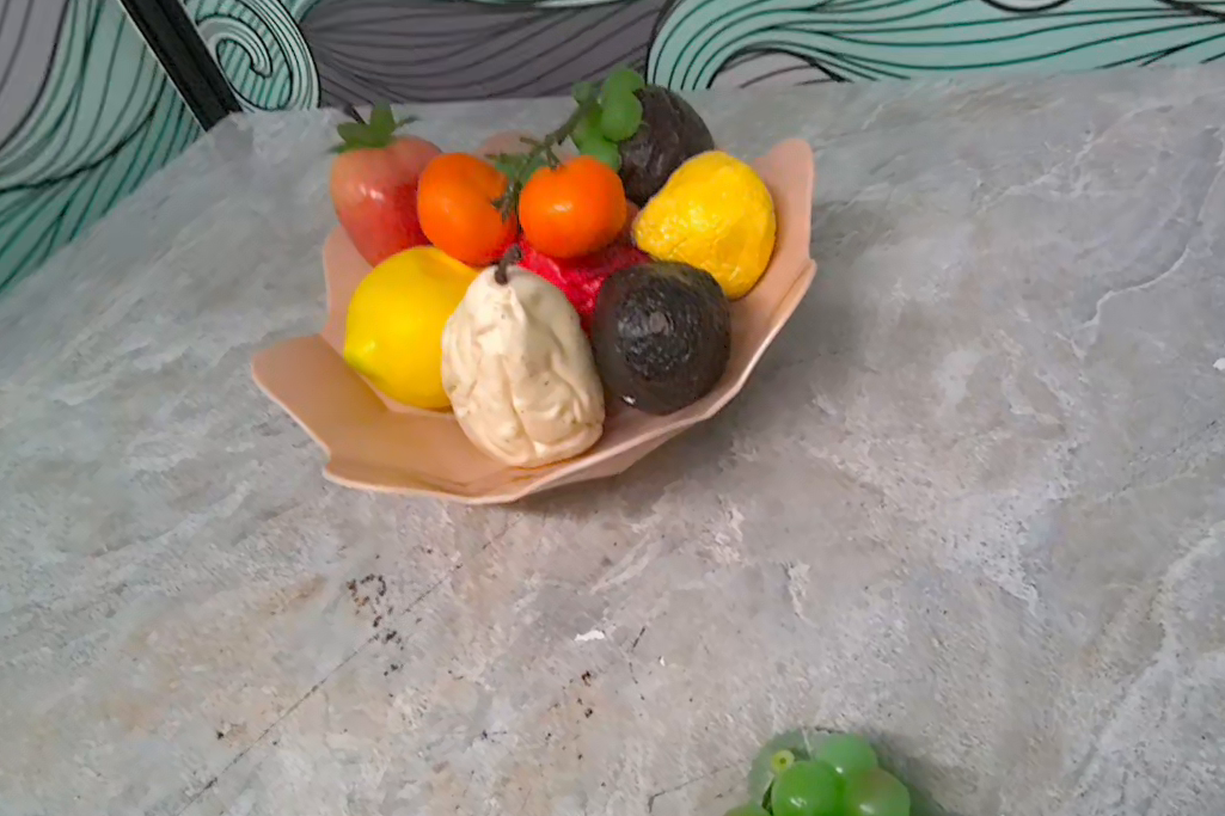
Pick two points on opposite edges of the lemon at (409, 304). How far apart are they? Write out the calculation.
True size: about 6.3 cm
Opposite edges: (390, 398), (422, 246)
Size in the image = sqrt((422 - 390)^2 + (398 - 246)^2) = 155 px
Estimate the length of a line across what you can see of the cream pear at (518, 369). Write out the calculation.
True size: about 7.4 cm
Opposite edges: (480, 272), (555, 463)
Size in the image = sqrt((555 - 480)^2 + (463 - 272)^2) = 205 px
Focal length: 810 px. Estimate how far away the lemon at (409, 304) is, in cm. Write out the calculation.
Depth = focal length * true size / size in the image = 810 * 6.3 / 155 = 32.9 cm
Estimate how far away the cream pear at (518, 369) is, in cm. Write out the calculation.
Depth = focal length * true size / size in the image = 810 * 7.4 / 205 = 29.2 cm
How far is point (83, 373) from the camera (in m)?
0.505
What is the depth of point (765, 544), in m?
0.316
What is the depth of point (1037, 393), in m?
0.337
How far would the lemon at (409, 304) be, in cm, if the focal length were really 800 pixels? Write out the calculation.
Depth = focal length * true size / size in the image = 800 * 6.3 / 155 = 32.5 cm
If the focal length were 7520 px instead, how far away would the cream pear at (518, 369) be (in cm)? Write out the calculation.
Depth = focal length * true size / size in the image = 7520 * 7.4 / 205 = 271.5 cm
